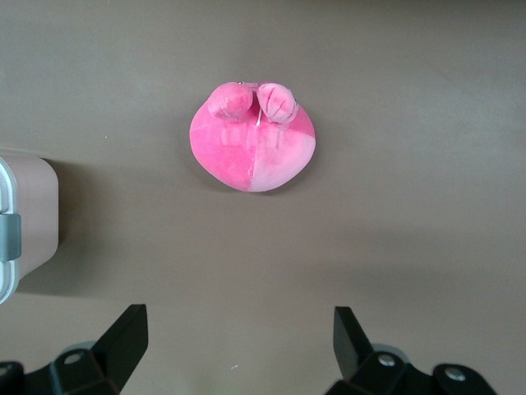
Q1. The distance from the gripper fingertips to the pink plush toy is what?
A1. The gap is 28.7 cm.

